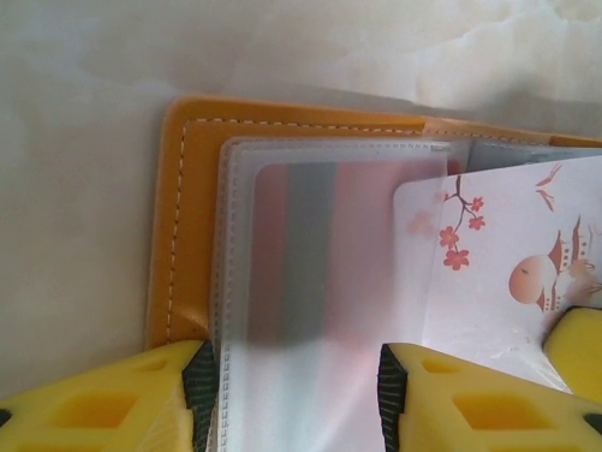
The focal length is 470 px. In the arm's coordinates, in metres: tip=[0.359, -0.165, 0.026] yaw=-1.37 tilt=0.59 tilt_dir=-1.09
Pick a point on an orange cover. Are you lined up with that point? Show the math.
Orange cover: at (198, 124)
Spot straight below the gripper: (285, 354)
Error right in the image ≈ -0.015 m
Error up in the image ≈ 0.048 m
Image right, in the arm's axes = (cos(yaw), sin(yaw)) = (cos(-1.37), sin(-1.37)) = (0.199, -0.980)
Image up, in the arm's axes = (-sin(yaw), cos(yaw)) = (0.980, 0.199)
Move = error right × image right + error up × image up = -0.015 × (0.199, -0.980) + 0.048 × (0.980, 0.199) = (0.044, 0.024) m
New position = tip + move = (0.359, -0.165) + (0.044, 0.024) = (0.403, -0.141) m
Distance to move = √(0.044² + 0.024²) = 0.050 m
Lined up (within 0.02 m)? 0.050 ≥ 0.02, so no
